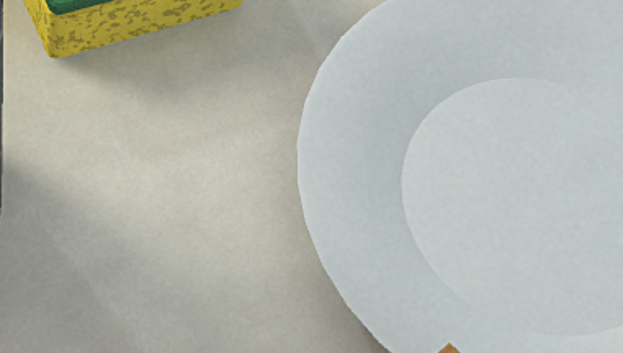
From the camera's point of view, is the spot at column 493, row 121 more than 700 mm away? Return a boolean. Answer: False
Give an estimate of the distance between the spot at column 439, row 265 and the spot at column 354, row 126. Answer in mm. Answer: Roughly 55 mm.
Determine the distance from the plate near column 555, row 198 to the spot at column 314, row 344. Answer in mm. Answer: Roughly 103 mm.
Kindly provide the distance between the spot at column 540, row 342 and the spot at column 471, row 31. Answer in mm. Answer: Roughly 118 mm.
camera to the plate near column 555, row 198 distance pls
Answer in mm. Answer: Roughly 533 mm.
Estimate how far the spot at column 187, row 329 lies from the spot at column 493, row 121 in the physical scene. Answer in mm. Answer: Roughly 136 mm.
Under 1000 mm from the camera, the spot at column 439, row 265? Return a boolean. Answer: True
